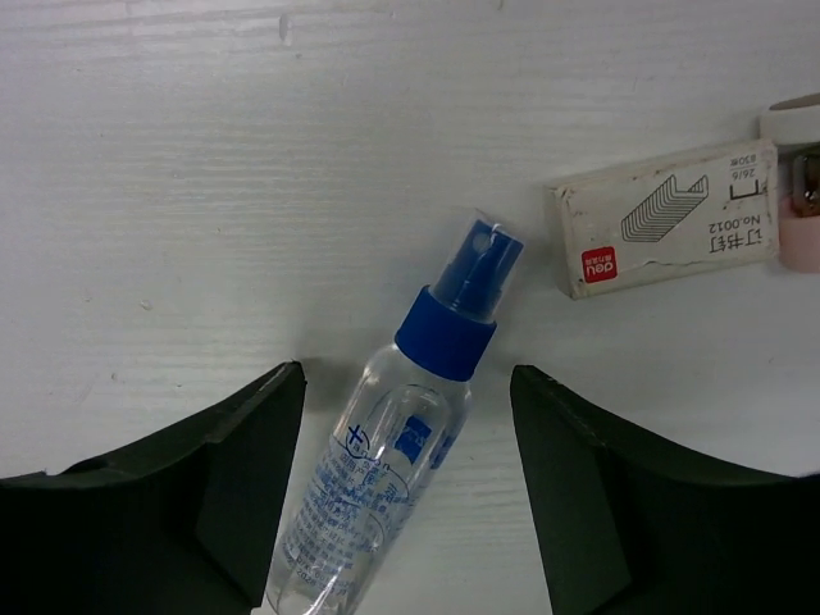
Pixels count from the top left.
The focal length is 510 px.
Find the true width of the small white staple box located at (689,212). No need to be exact. Write numbers in words.
=> thirty millimetres
What distance separates the small white staple box located at (689,212) from the camera? No need to be exact. Write numbers in words.
=> one hundred twenty-five millimetres
From this vantage point, how far off is the blue-capped bottle located at (400,423)? No need to be exact. Write numbers in words.
=> one hundred thirty-three millimetres
What's the end-to-end length of the small white staple box located at (689,212)? No need to be exact. Write numbers in words.
=> fifty-five millimetres
